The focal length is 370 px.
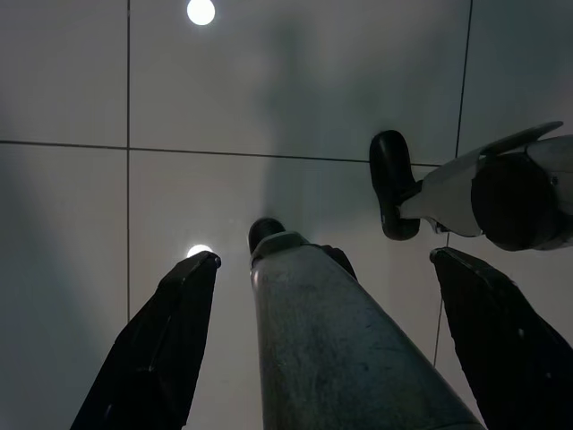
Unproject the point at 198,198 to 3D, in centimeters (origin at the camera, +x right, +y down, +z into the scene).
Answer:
(-14.7, -2.5, 58.7)

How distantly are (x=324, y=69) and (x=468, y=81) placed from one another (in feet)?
0.878

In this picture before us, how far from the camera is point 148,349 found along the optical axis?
0.069 metres

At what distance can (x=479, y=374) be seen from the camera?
8.4 cm

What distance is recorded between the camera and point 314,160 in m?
0.611

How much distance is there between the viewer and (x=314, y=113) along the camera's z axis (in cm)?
59.5

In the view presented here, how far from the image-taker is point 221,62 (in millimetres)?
557

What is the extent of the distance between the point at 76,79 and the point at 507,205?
57.5cm

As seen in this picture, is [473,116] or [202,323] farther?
[473,116]

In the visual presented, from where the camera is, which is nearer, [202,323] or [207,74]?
[202,323]

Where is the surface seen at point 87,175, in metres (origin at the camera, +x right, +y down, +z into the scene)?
(-0.309, -0.059, 0.553)

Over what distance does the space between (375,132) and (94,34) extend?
1.496 feet

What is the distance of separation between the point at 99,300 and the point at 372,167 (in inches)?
19.63

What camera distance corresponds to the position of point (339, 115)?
605 mm

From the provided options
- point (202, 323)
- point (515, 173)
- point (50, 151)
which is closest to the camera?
point (202, 323)

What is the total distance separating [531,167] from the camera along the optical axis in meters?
0.293

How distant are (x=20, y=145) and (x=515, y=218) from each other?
63.7 centimetres

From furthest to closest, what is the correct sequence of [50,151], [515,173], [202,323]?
[50,151], [515,173], [202,323]

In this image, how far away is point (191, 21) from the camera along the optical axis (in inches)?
21.40

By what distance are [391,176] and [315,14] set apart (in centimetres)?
28.4

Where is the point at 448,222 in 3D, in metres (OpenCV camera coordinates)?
(0.189, 0.010, 0.435)

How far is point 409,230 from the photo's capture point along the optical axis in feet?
2.018

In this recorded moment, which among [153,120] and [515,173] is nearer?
[515,173]
